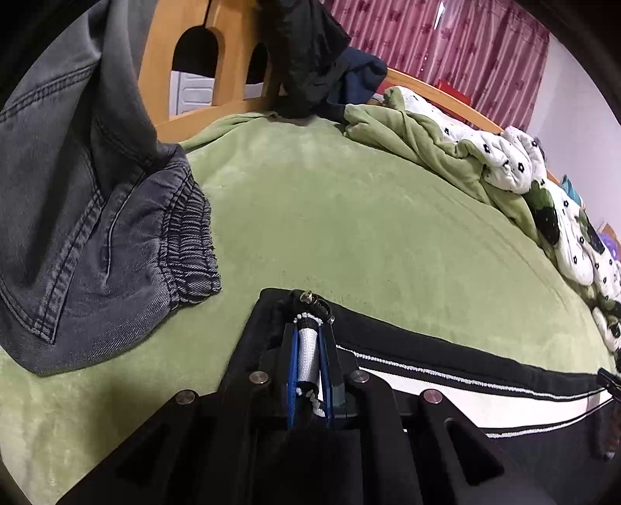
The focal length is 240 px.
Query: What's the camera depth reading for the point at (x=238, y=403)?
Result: 6.4 centimeters
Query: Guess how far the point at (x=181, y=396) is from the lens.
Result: 6.6 centimeters
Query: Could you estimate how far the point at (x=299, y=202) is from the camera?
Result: 27.1 centimeters
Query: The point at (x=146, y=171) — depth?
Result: 18.3 centimeters
